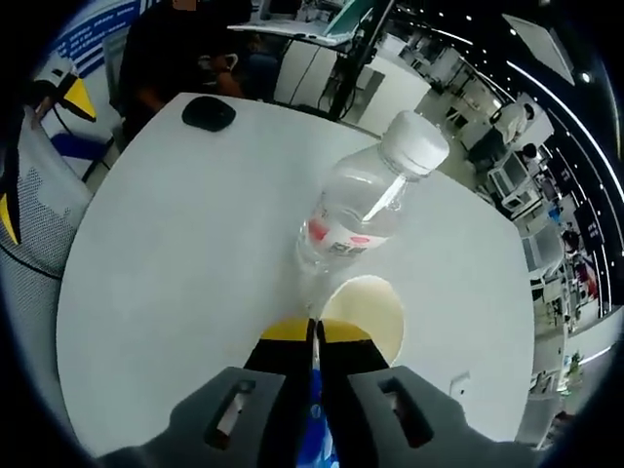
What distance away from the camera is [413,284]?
255 millimetres

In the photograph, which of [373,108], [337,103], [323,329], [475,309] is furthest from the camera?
[373,108]

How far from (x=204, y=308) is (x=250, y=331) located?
5.0 centimetres

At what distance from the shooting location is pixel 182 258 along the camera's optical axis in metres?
0.18

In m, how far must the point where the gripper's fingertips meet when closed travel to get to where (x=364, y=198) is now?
0.08

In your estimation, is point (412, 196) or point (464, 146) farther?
point (464, 146)

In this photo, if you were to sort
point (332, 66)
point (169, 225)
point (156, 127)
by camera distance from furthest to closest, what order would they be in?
point (332, 66), point (156, 127), point (169, 225)

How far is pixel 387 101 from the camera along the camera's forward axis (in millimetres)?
1418

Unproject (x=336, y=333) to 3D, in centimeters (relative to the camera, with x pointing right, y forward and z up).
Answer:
(1.1, 9.2, -5.0)

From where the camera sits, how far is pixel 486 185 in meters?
1.99

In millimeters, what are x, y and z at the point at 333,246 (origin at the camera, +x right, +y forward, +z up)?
(13, 143, -11)

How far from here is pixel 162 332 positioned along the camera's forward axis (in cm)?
14.1

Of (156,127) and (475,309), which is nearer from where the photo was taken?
(156,127)

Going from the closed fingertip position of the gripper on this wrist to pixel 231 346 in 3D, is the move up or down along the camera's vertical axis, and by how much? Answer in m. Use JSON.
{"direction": "down", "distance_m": 0.053}

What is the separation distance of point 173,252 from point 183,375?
0.421 ft

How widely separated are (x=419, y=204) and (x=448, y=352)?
257 millimetres

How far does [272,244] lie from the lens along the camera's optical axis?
8.67 inches

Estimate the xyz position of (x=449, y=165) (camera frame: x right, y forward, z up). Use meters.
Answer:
(1.762, 2.188, 0.860)

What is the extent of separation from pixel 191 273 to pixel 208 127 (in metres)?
0.22

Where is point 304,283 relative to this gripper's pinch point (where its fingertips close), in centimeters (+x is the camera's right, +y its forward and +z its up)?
(-2.2, 8.5, 0.0)

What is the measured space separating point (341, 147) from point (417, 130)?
274 millimetres

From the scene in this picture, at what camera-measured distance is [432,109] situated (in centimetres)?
330.9

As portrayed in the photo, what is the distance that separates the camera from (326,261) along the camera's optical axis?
6.74 inches

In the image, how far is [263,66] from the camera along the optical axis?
1034 mm

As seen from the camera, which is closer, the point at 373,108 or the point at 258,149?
the point at 258,149

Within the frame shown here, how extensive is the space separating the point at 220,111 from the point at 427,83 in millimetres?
1806

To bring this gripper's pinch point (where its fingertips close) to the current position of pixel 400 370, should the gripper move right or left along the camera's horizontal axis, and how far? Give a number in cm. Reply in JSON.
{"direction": "right", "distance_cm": 1.9}
